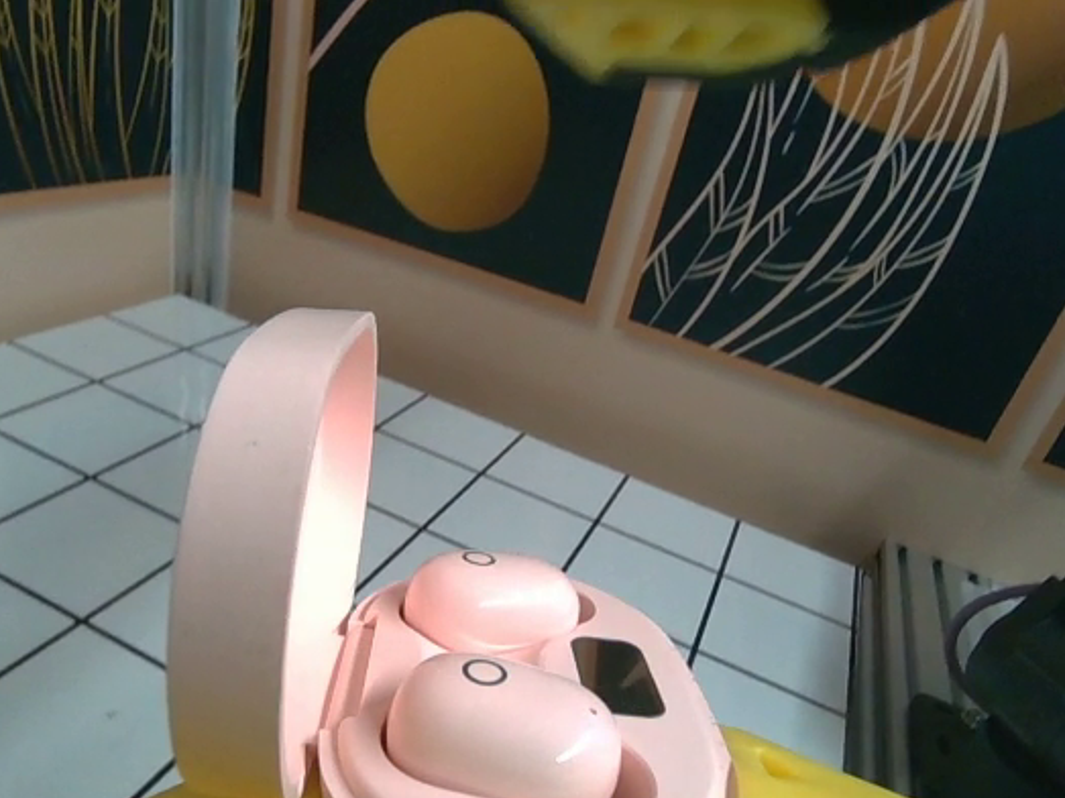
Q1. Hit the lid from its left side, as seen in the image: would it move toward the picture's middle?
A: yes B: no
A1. A

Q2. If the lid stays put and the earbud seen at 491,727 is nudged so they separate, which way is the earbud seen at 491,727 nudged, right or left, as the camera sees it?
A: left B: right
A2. B

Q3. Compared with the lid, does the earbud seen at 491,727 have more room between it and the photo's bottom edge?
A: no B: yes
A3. A

